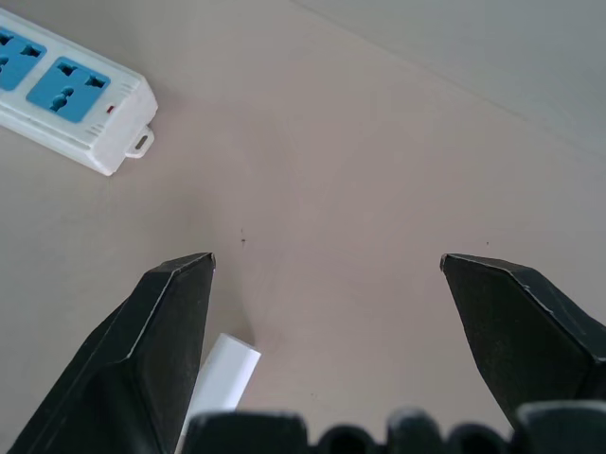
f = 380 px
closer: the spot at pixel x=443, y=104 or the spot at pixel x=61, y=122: spot at pixel x=61, y=122
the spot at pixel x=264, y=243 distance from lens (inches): 10
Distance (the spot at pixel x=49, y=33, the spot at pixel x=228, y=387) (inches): 9
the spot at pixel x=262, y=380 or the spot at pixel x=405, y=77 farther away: spot at pixel x=405, y=77
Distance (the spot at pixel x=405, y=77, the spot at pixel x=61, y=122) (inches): 10
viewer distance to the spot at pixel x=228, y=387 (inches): 8
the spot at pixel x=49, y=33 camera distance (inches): 9
